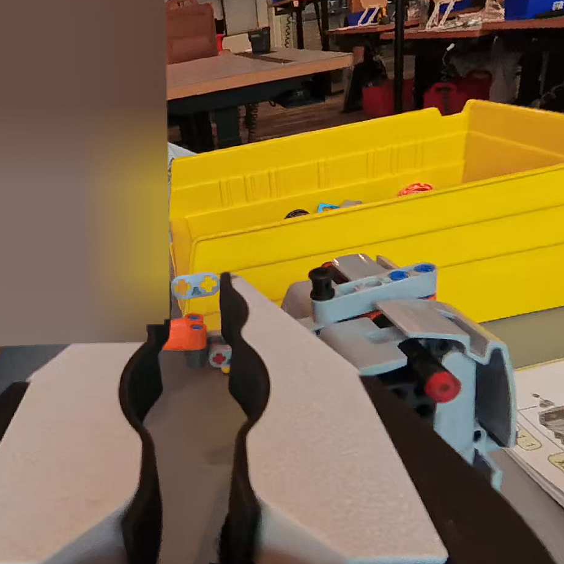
### From the long yellow bin at [410, 240], how far is pixel [268, 93]? Tell me briefly.
approx 135.0 cm

### i need the depth for the long yellow bin at [410, 240]
Tell me briefly.
It's 30.2 cm away.

### How far away from the viewer does the grey brick-built model at [423, 348] sit? Tell me briefly.
Around 14.1 cm.

